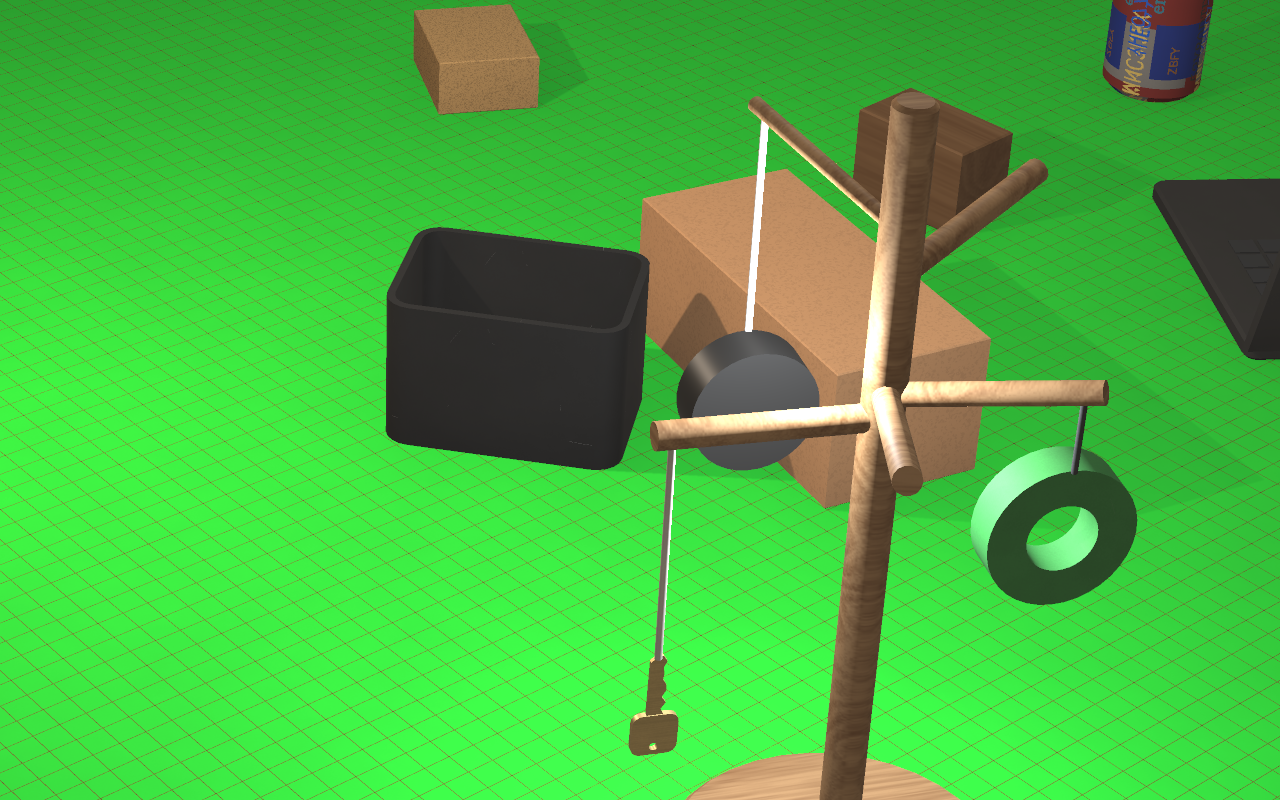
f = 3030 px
> Give me the range from the camera to the box located at (x=475, y=59). Measure in metres.
2.03 meters.
> Roughly how far is the box located at (x=475, y=59) from the bin located at (x=516, y=361) in the actual scene? Measure in metres.
0.44 meters.
> Compute the depth of the key located at (x=654, y=718) in camera coordinates. Measure in metres.
1.31 meters.
> How much depth separates the spot at (x=1190, y=704) from the spot at (x=992, y=21)? Measure in metres.
0.70 meters.
> How far back from the lens is the bin located at (x=516, y=361)? Measure in metres.
1.65 meters.
> The spot at (x=579, y=306) is how far from the camera? Measure in metres.
1.73 meters.
> Determine the distance from the spot at (x=824, y=261) to the key located at (x=654, y=718). Measure in metres.
0.47 meters.
